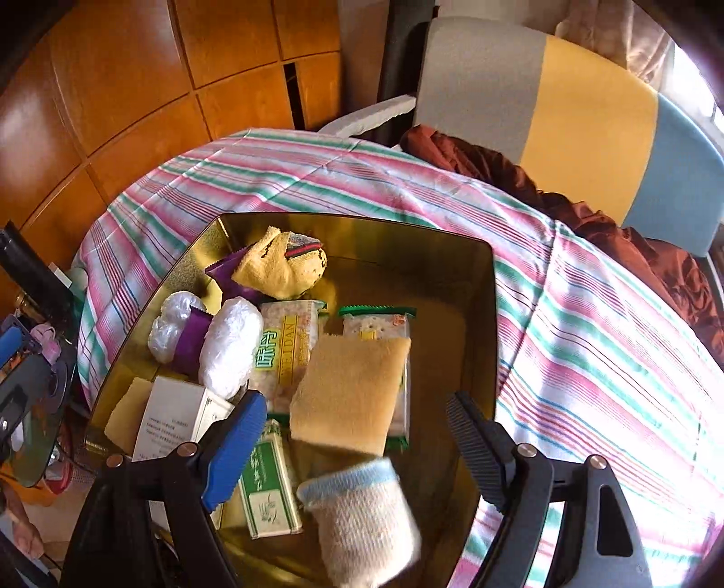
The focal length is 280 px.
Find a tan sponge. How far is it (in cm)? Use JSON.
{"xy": [351, 394], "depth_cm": 14.3}
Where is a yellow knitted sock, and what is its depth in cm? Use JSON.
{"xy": [283, 267], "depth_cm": 21.8}
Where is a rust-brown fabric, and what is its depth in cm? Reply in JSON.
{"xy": [498, 168], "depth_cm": 38.6}
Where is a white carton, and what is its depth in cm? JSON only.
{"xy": [174, 416], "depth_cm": 13.6}
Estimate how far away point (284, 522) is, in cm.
11.7
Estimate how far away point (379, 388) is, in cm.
14.4
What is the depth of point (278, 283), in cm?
22.1
